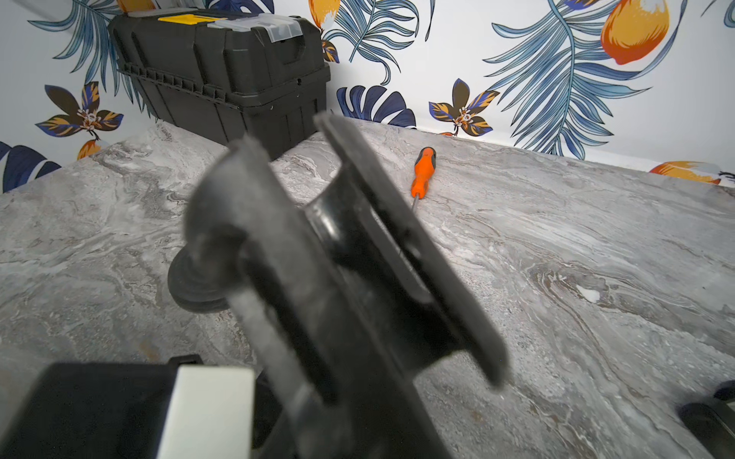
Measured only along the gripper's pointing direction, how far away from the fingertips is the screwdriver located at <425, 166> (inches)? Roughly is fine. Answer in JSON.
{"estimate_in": 14}
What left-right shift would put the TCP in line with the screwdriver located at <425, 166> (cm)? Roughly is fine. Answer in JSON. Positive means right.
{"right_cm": 11}
